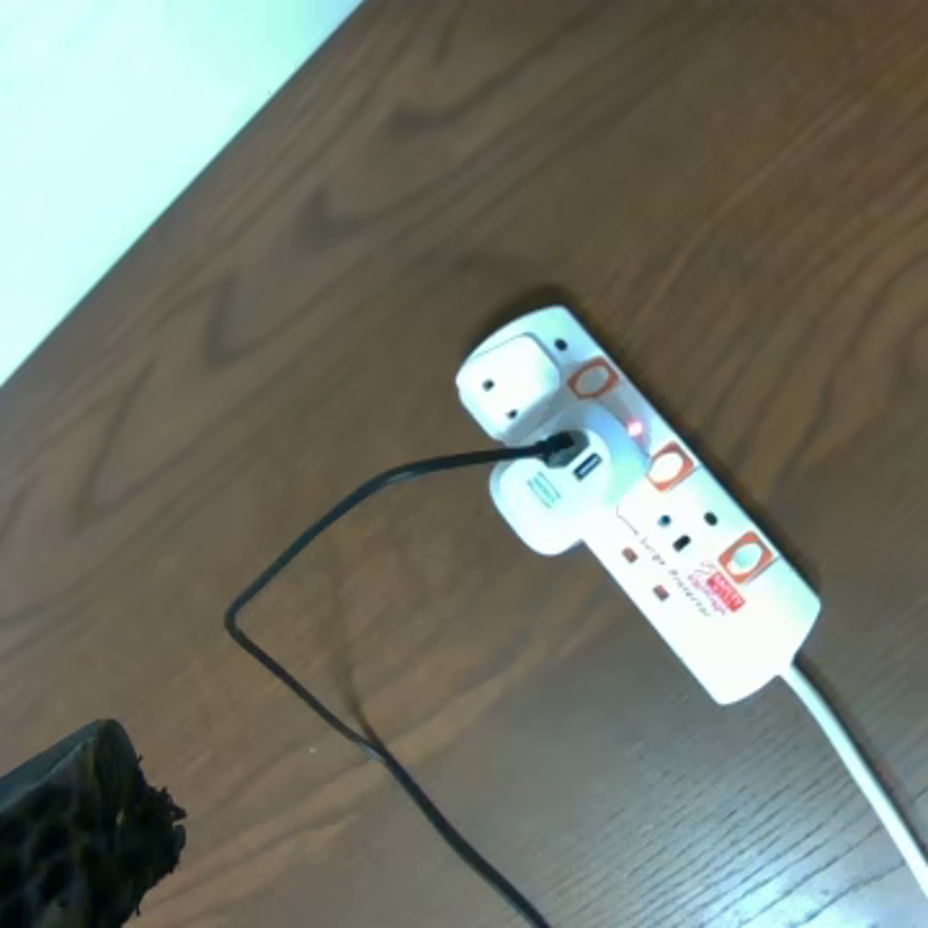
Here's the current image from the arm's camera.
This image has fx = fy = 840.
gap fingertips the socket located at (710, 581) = 30 centimetres.
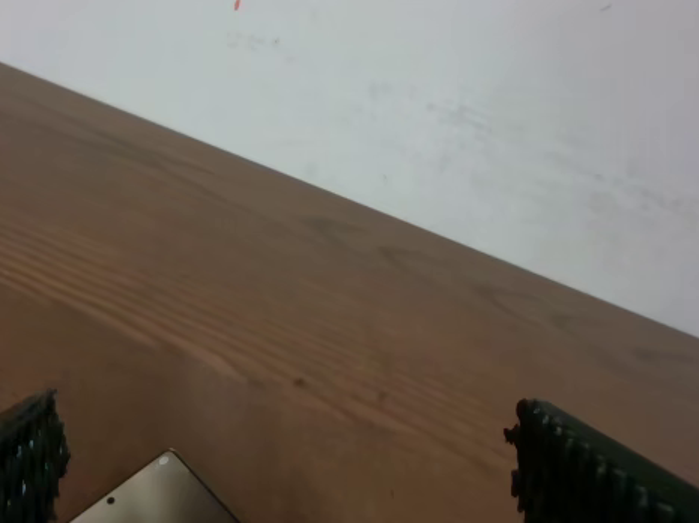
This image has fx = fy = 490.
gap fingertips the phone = 18 centimetres.
